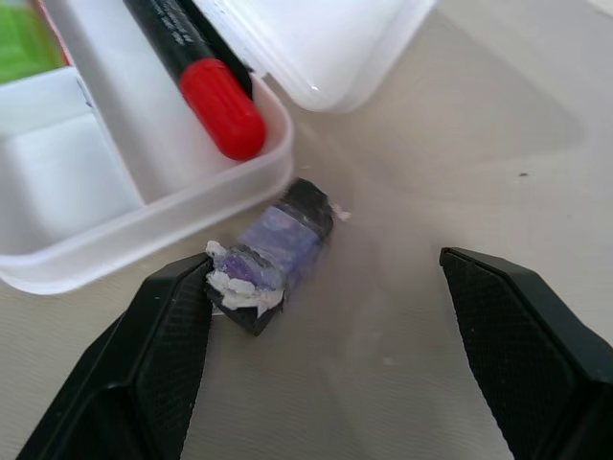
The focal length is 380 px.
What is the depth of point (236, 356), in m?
0.089
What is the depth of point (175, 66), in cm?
11.7
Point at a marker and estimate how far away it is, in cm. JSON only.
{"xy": [231, 117], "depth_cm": 10.7}
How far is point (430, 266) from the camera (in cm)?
10.5
